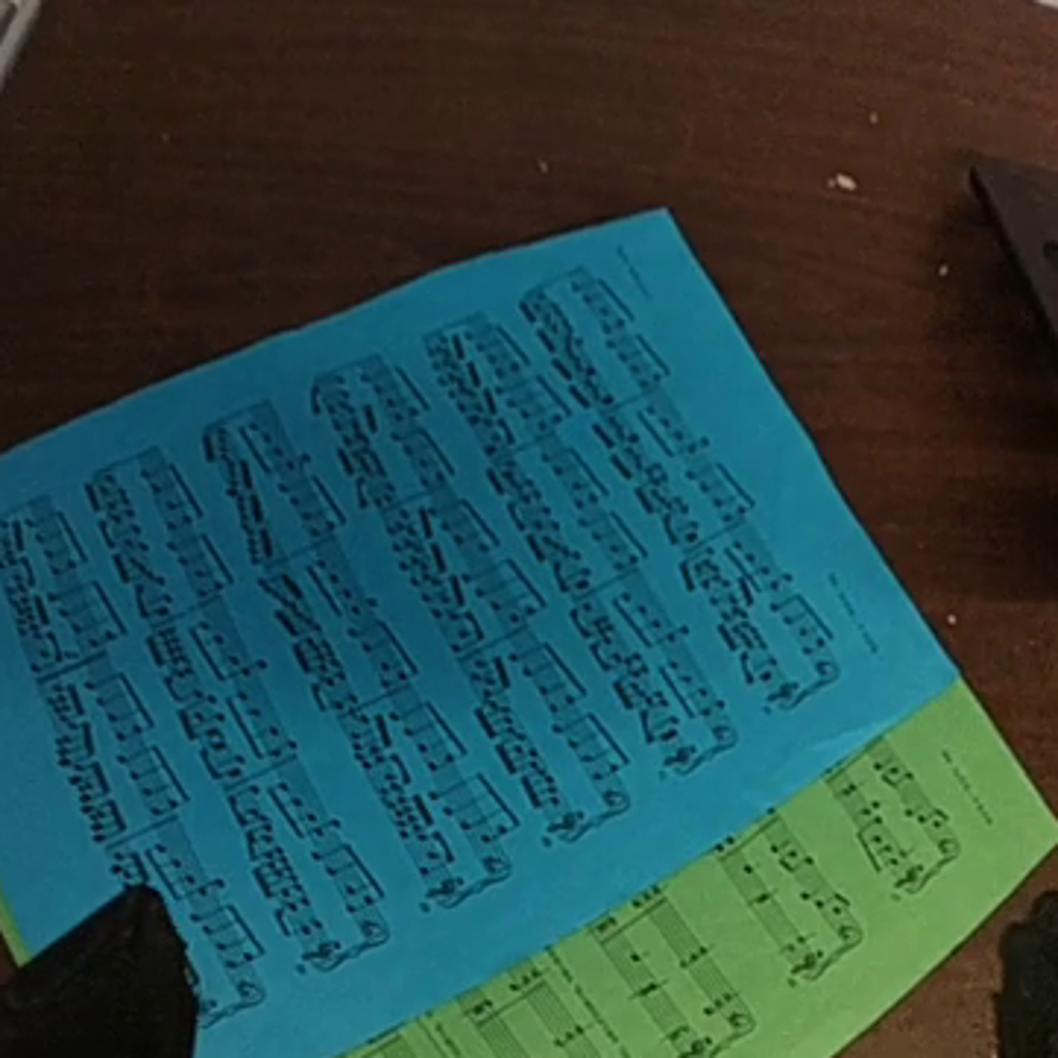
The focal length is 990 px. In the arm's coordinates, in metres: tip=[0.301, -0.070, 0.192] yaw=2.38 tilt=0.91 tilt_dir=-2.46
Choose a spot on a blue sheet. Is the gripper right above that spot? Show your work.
Blue sheet: at (405, 628)
Going straight down, the gripper lands at: (485, 931)
Error right in the image ≈ -0.027 m
Error up in the image ≈ 0.088 m
Image right, in the arm's axes = (cos(yaw), sin(yaw)) = (cos(2.38), sin(2.38)) = (-0.724, 0.690)
Image up, in the arm's axes = (-sin(yaw), cos(yaw)) = (-0.690, -0.724)
Move = error right * image right + error up * image up = -0.027 * (-0.724, 0.690) + 0.088 * (-0.690, -0.724) = (-0.041, -0.082) m
Target = tip + move = (0.301, -0.070) + (-0.041, -0.082) = (0.260, -0.152) m
Distance to move = sqrt((-0.041)^2 + (-0.082)^2) = 0.092 m
Lined up (within 0.02 m)? 0.092 >= 0.02, so no
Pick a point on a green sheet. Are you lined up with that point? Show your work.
Green sheet: at (693, 1006)
Going straight down, the gripper lands at: (485, 931)
Error right in the image ≈ 0.060 m
Error up in the image ≈ -0.023 m
Image right, in the arm's axes = (cos(yaw), sin(yaw)) = (cos(2.38), sin(2.38)) = (-0.724, 0.690)
Image up, in the arm's axes = (-sin(yaw), cos(yaw)) = (-0.690, -0.724)
Move = error right * image right + error up * image up = 0.060 * (-0.724, 0.690) + (-0.023) * (-0.690, -0.724) = (-0.028, 0.058) m
Target = tip + move = (0.301, -0.070) + (-0.028, 0.058) = (0.273, -0.012) m
Distance to move = sqrt((-0.028)^2 + 0.058^2) = 0.064 m
Lined up (within 0.02 m)? 0.064 >= 0.02, so no
